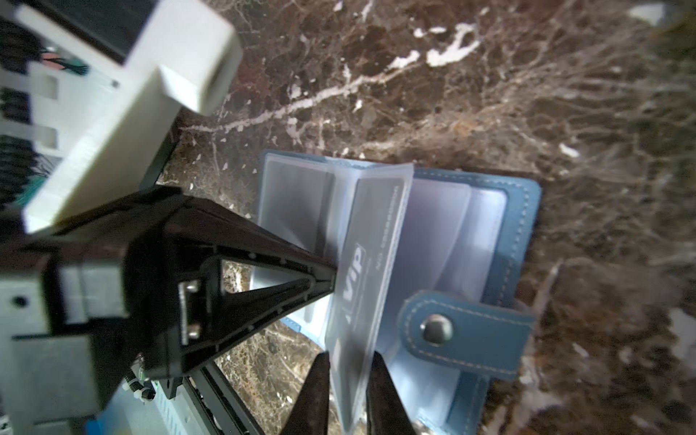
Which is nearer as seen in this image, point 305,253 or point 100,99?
point 100,99

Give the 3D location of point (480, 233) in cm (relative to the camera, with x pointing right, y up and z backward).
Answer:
(5.1, -0.3, -9.2)

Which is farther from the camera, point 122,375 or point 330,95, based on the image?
point 330,95

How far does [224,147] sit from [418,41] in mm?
176

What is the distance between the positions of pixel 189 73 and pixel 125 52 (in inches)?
0.64

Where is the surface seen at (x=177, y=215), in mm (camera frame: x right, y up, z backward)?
(-67, 4, -97)

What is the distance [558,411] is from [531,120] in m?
0.097

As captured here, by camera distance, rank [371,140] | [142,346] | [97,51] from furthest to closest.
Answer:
[371,140], [142,346], [97,51]

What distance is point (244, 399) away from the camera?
199 millimetres

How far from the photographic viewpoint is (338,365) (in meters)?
0.107

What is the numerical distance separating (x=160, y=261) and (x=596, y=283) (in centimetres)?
14.9

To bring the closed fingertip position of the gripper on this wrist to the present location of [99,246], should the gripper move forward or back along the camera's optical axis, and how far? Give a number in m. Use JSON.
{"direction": "back", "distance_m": 0.028}

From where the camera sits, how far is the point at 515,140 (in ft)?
0.303

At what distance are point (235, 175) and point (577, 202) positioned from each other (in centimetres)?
21.6

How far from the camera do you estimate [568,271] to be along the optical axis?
83mm

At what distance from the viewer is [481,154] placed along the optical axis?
0.099 meters

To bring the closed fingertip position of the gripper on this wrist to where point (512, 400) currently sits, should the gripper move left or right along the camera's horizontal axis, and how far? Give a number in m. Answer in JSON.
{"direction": "right", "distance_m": 0.064}

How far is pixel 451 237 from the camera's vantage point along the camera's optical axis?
9.8cm

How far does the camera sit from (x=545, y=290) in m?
0.087

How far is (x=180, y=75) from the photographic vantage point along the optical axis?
79 millimetres

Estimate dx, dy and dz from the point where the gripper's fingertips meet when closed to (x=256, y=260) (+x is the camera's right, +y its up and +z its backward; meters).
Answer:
(-0.038, 0.036, -0.014)

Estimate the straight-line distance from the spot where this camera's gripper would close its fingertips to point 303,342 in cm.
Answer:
7.3

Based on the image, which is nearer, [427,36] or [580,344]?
[580,344]

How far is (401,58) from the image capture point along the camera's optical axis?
120 millimetres

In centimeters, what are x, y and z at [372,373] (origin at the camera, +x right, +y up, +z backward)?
(0.9, -4.4, -7.8)

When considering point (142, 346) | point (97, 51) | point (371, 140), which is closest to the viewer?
point (97, 51)

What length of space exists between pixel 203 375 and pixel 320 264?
0.207 meters
